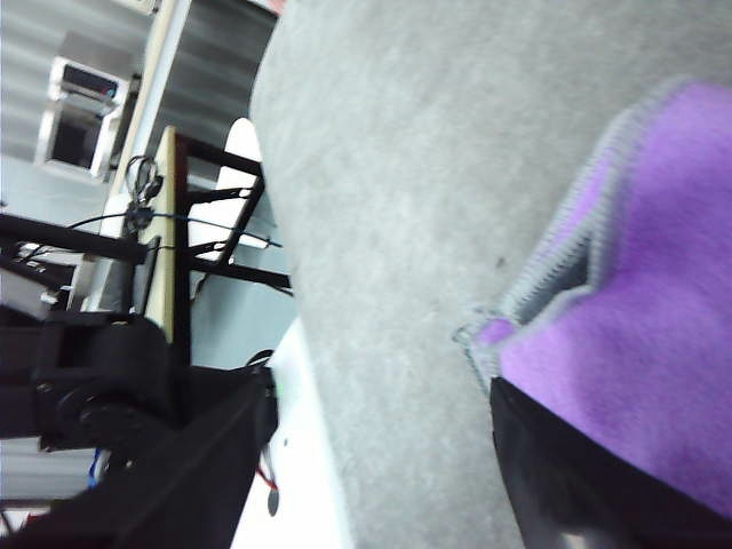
- pixel (370, 203) distance from viewpoint: 30.8 cm.
- measured depth of pixel (259, 93): 57.0 cm.
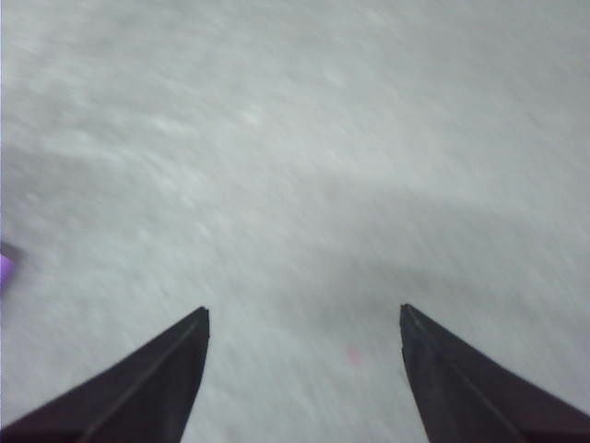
- pixel (356, 178) distance from viewpoint: 36.4 cm.
- measured depth of pixel (194, 408): 29.7 cm.
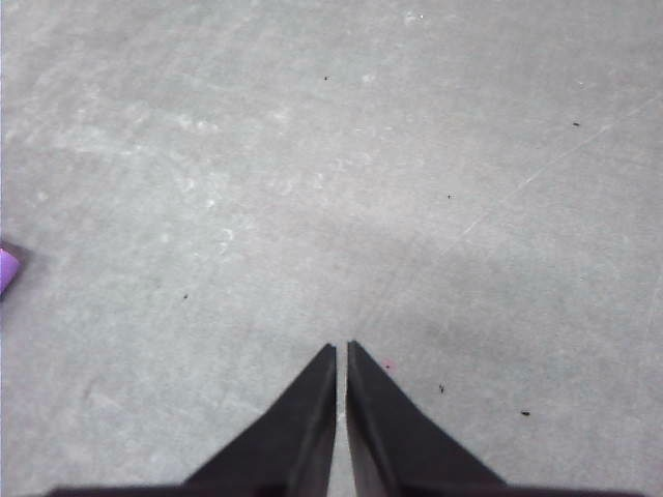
- pixel (521, 313) distance from viewpoint: 32.7 cm.
- measured depth of pixel (236, 291): 35.0 cm.
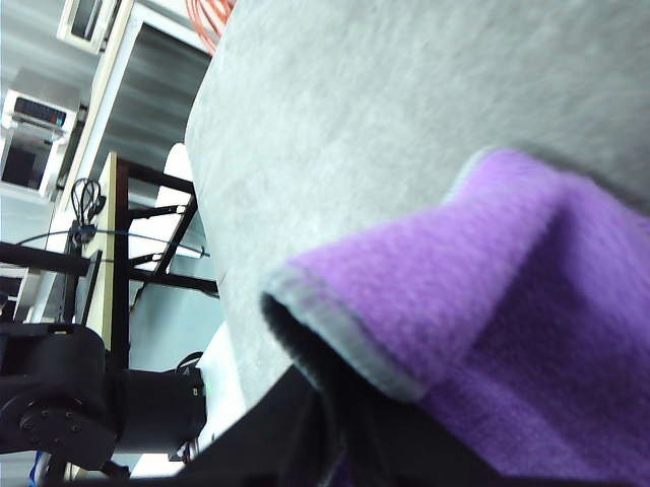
- pixel (346, 294) distance from viewpoint: 8.1 cm.
- measured depth of pixel (235, 58): 49.9 cm.
